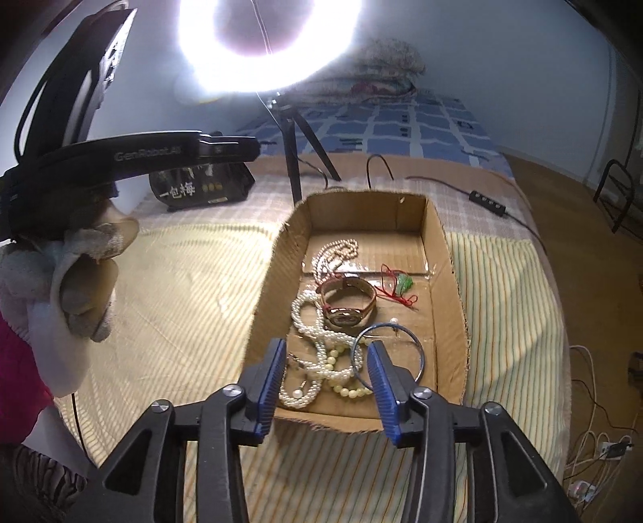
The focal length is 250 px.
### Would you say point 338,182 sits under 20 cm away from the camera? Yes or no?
no

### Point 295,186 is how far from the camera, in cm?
39.5 cm

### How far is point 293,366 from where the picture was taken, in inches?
9.2 in

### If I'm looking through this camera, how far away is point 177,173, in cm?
41.8 cm

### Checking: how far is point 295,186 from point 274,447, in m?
0.375 m

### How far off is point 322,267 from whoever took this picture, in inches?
12.0 in

